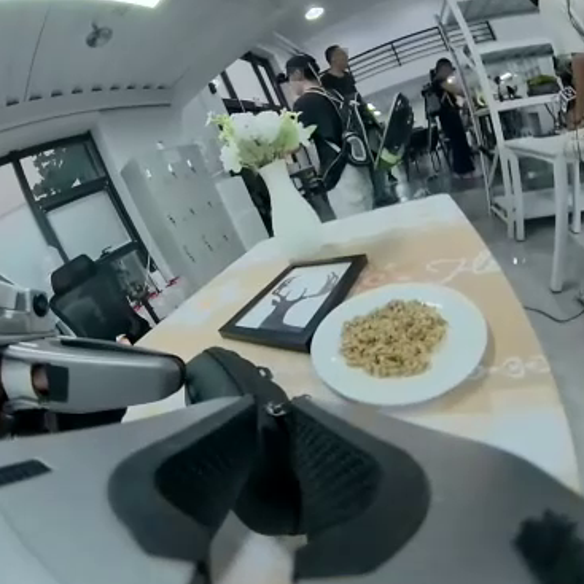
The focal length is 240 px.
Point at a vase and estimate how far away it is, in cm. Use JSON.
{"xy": [296, 221], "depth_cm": 46.1}
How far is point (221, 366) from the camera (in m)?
0.130
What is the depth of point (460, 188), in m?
2.100
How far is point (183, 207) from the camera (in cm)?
245.7
